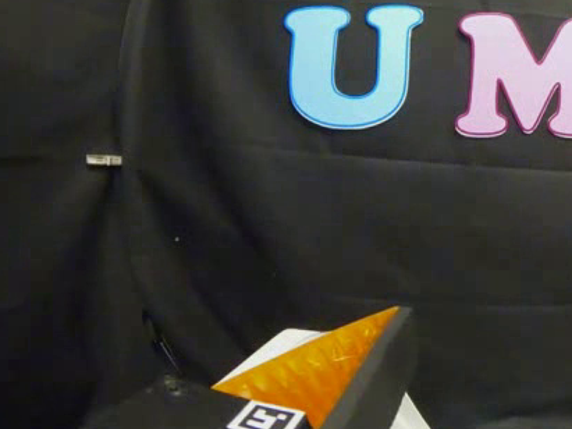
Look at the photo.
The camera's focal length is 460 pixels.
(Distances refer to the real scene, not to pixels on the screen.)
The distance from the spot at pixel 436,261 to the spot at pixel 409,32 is 59 centimetres.
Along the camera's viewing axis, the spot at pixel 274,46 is 105 centimetres out.
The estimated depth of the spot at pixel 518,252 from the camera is 90 centimetres.
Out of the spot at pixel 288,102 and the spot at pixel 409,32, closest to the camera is the spot at pixel 409,32.
